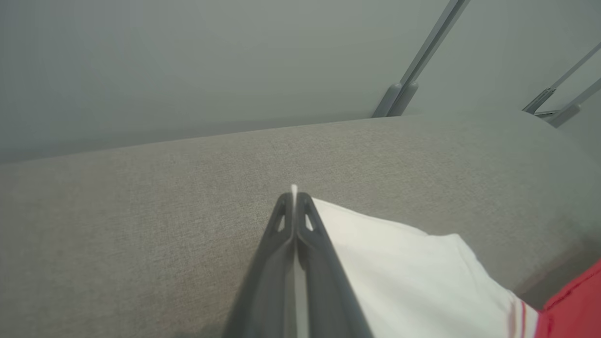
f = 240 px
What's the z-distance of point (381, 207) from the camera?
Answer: 7.9 inches or so.
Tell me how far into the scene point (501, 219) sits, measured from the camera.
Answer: Roughly 9.2 inches from the viewpoint.
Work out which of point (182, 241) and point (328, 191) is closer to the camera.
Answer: Point (182, 241) is closest.
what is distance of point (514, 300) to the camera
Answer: It's 6.7 inches away.
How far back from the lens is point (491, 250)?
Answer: Roughly 7.9 inches from the viewpoint.
